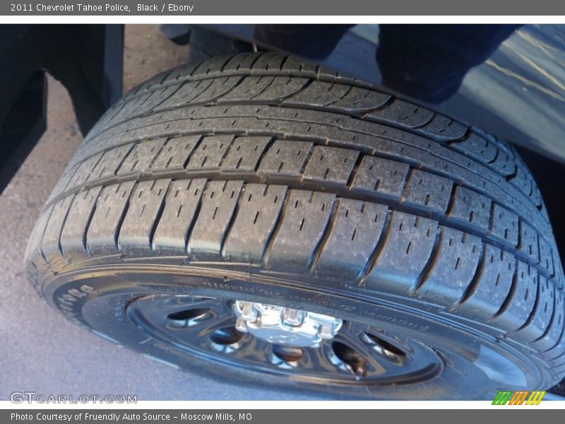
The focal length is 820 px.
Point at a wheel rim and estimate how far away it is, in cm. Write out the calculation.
Location: (278, 360)
Edges: (128, 317), (439, 371)
Size in pixels = sqrt((439 - 128)^2 + (371 - 317)^2) = 316 px
Actual size ≈ 46.4 cm
Depth = focal length * actual size / size in pixels = 820 * 46.4 / 316 = 120.4 cm
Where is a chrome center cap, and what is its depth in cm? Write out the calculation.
Location: (284, 324)
Edges: (236, 316), (335, 333)
Size in pixels = sqrt((335 - 236)^2 + (333 - 316)^2) = 100 px
Actual size ≈ 13.9 cm
Depth = focal length * actual size / size in pixels = 820 * 13.9 / 100 = 114.0 cm
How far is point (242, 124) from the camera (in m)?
0.965
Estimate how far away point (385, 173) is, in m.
0.928
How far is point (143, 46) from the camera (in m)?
1.551
